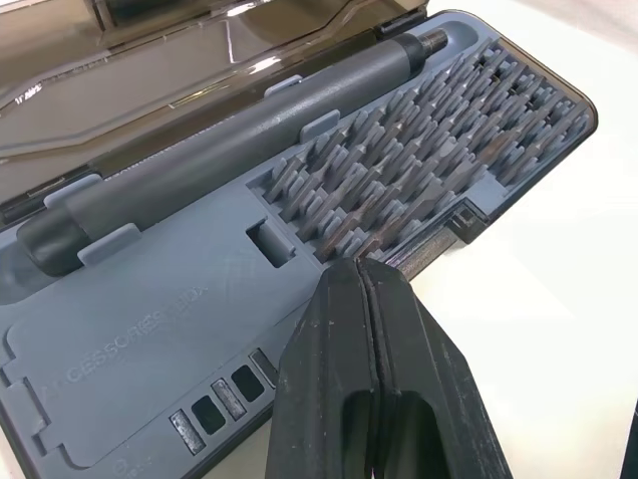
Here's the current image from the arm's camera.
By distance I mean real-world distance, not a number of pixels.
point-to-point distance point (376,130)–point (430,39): 2.2 inches
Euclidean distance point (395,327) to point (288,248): 2.3 inches
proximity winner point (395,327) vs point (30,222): Point (395,327)
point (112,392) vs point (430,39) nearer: Point (112,392)
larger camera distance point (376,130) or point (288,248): Point (376,130)
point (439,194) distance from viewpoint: 5.4 inches
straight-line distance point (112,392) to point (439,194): 4.5 inches
